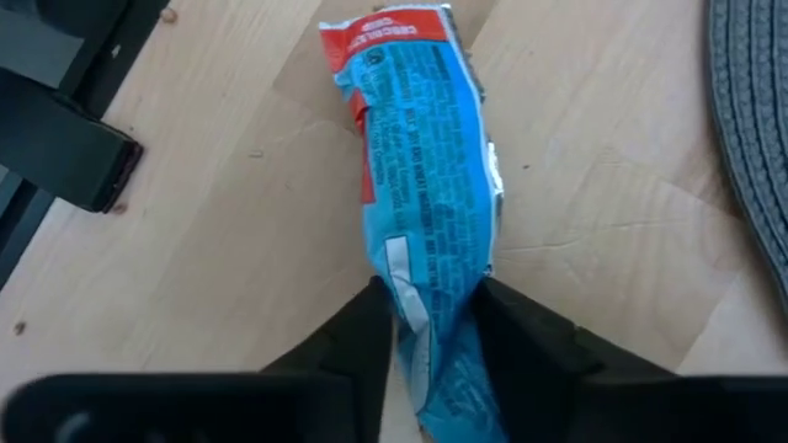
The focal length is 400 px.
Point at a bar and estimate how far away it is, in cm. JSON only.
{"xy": [413, 148], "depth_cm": 9.0}
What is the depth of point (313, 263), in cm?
11.4
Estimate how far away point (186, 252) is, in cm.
11.8
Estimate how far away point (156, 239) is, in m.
0.119
